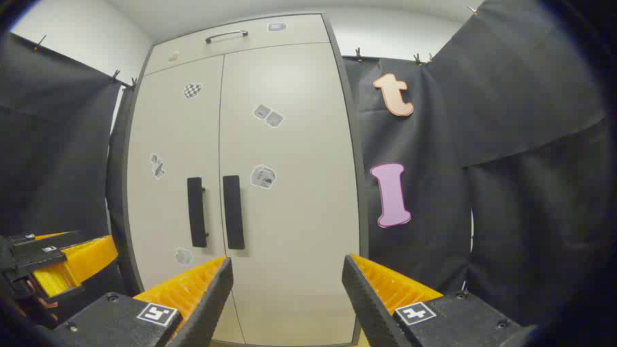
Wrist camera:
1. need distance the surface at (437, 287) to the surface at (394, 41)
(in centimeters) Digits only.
169.2
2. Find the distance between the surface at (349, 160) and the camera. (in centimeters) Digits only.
39.1
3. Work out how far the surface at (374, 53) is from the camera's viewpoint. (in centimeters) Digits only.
110.6
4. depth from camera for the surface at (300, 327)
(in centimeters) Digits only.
35.3
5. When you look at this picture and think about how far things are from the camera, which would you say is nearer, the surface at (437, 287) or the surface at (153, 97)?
surface at (153, 97)
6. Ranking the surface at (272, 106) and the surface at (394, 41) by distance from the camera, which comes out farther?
surface at (394, 41)
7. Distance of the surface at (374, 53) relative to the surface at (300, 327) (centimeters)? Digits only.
147.0
